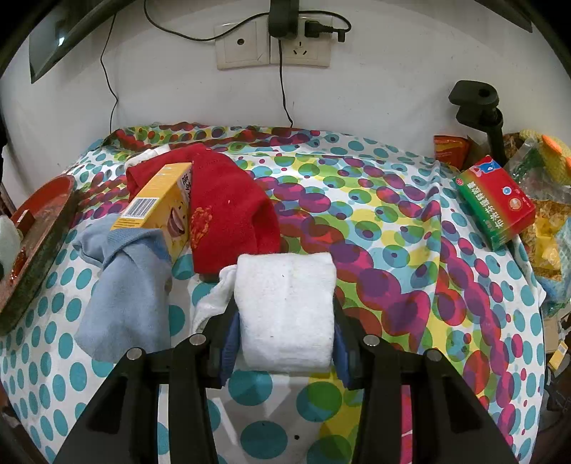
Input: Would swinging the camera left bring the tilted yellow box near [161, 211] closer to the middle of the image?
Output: yes
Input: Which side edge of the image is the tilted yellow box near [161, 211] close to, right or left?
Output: left
